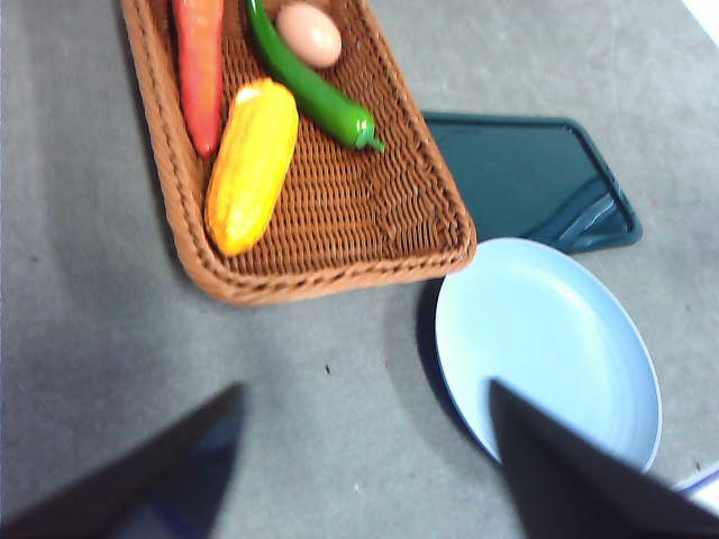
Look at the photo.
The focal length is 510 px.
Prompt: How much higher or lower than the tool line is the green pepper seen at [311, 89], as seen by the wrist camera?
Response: up: 2.5 in

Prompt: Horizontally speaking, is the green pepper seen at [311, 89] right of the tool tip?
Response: no

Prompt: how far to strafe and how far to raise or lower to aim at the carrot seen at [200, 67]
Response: left: 4.5 in / up: 3.1 in

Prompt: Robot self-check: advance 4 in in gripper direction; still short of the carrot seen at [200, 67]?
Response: yes

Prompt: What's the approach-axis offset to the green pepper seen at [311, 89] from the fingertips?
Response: 12.5 in

